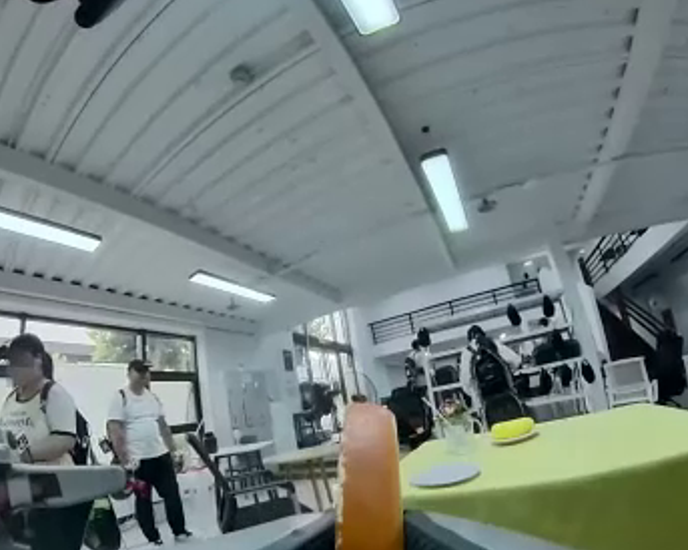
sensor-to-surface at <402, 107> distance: 7 ft
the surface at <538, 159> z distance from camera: 9 ft
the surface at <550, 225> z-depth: 12 ft
